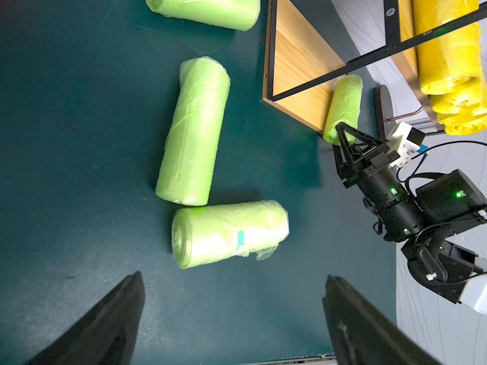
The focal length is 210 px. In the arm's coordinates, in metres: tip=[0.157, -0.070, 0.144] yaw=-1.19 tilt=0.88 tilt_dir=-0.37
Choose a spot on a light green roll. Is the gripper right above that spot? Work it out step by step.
Light green roll: pixel (224, 4)
Going straight down, the gripper lands at: (140, 241)
Gap right in the picture ~ 0.066 m
Gap up in the picture ~ 0.244 m
Picture right, in the arm's axes = (cos(yaw), sin(yaw)) = (cos(-1.19), sin(-1.19)) = (0.372, -0.928)
Picture up, in the arm's axes = (-sin(yaw), cos(yaw)) = (0.928, 0.372)
Move = gap right * picture right + gap up * picture up = 0.066 * (0.372, -0.928) + 0.244 * (0.928, 0.372) = (0.251, 0.030) m
Goal = tip + move = (0.157, -0.070) + (0.251, 0.030) = (0.408, -0.040) m
Length of the move = sqrt(0.251**2 + 0.030**2) = 0.253 m
Lined up (within 0.02 m)? 0.253 >= 0.02, so no
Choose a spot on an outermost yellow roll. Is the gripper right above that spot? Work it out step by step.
Outermost yellow roll: pixel (449, 55)
Going straight down, the gripper lands at: (140, 241)
Gap right in the picture ~ 0.216 m
Gap up in the picture ~ 0.165 m
Picture right, in the arm's axes = (cos(yaw), sin(yaw)) = (cos(-1.19), sin(-1.19)) = (0.372, -0.928)
Picture up, in the arm's axes = (-sin(yaw), cos(yaw)) = (0.928, 0.372)
Move = gap right * picture right + gap up * picture up = 0.216 * (0.372, -0.928) + 0.165 * (0.928, 0.372) = (0.233, -0.139) m
Goal = tip + move = (0.157, -0.070) + (0.233, -0.139) = (0.390, -0.209) m
Length of the move = sqrt(0.233**2 + (-0.139)**2) = 0.271 m
Lined up (within 0.02 m)? 0.271 >= 0.02, so no
